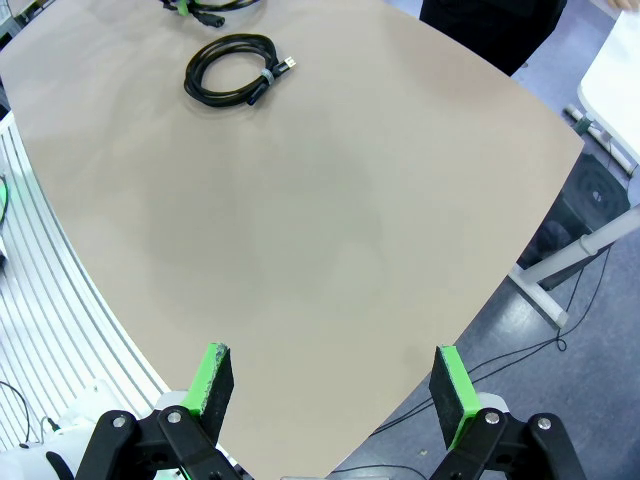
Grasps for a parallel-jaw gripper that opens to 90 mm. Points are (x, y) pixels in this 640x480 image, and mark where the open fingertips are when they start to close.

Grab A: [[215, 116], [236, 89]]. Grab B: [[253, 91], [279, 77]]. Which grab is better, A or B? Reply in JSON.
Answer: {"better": "A", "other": "too_narrow"}

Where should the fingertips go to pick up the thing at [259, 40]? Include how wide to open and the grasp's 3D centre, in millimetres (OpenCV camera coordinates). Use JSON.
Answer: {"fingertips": [[256, 64], [284, 55]], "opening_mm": 41, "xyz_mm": [-71, -264, 457]}

